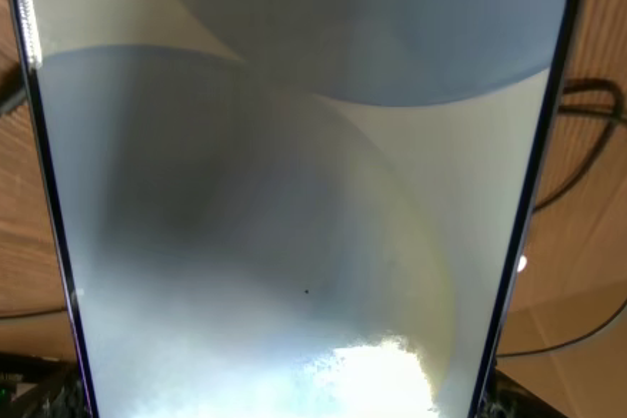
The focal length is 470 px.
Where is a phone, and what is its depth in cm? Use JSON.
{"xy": [294, 113], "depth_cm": 6.8}
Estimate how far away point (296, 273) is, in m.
0.08
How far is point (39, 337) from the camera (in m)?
0.42
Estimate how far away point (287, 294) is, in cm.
8.0
